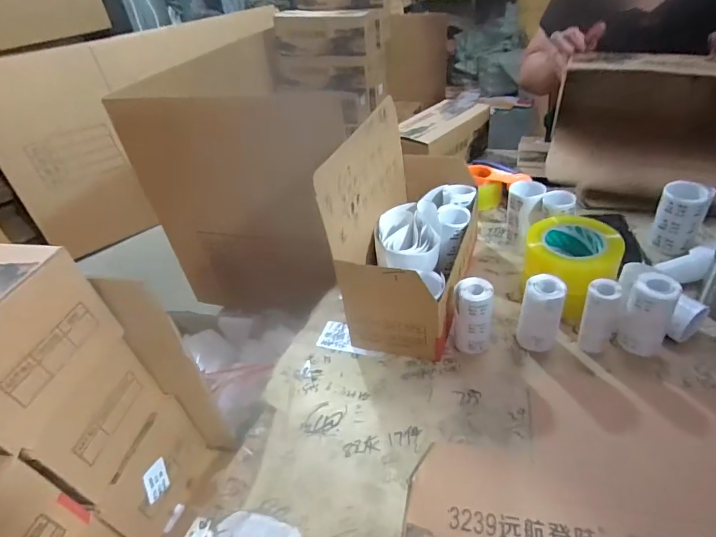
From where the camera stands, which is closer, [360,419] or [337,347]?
[360,419]

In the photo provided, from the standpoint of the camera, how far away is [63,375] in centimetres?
39.4

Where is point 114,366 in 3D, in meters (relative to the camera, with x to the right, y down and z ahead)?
(-0.244, 0.099, 0.454)

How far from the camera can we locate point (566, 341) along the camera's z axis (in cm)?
57.3

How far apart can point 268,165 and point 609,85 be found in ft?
3.011

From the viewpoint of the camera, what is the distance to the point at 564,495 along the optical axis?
431mm

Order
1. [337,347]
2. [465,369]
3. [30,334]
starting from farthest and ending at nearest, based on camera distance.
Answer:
[337,347] → [465,369] → [30,334]

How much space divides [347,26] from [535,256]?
1142 mm

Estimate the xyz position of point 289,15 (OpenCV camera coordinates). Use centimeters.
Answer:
(-22.2, -82.7, 144.2)

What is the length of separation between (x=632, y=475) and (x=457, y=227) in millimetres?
377

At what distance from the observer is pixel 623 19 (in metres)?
0.987

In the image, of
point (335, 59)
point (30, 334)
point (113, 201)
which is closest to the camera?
point (30, 334)

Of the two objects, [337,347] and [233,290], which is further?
[233,290]

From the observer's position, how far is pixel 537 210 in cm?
69.2

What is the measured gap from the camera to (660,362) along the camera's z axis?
1.742 feet

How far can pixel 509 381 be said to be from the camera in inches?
21.11

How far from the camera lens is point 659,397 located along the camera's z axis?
0.492m

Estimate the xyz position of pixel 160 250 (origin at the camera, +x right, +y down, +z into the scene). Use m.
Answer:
(-0.824, -0.075, 1.884)

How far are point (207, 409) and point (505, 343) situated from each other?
0.404m

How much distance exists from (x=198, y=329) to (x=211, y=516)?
69.5 centimetres

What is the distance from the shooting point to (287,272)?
1315mm

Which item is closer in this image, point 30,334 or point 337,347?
point 30,334

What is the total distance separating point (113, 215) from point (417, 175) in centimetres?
225.2
